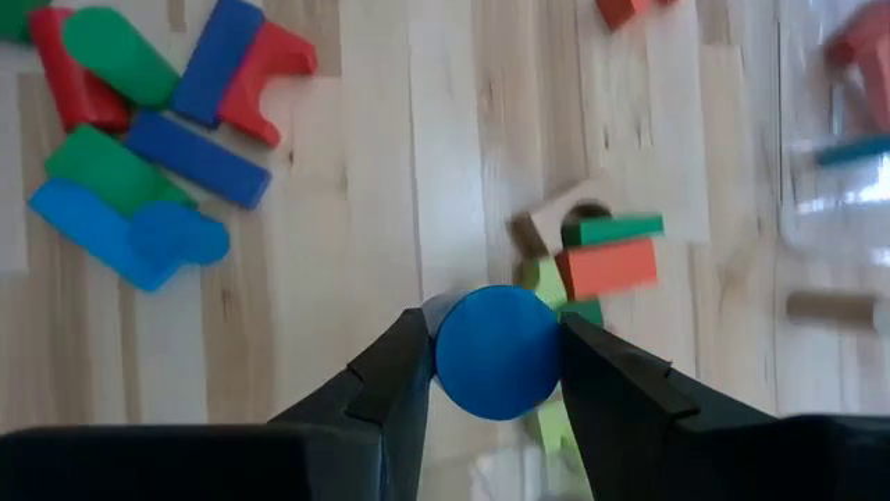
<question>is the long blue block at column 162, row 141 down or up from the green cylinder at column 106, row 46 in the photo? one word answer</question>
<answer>down</answer>
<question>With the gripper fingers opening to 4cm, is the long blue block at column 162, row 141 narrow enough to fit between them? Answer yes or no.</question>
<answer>yes</answer>
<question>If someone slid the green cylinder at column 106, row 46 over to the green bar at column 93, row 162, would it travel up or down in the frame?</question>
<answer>down</answer>
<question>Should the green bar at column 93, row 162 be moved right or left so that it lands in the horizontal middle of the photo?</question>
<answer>right</answer>
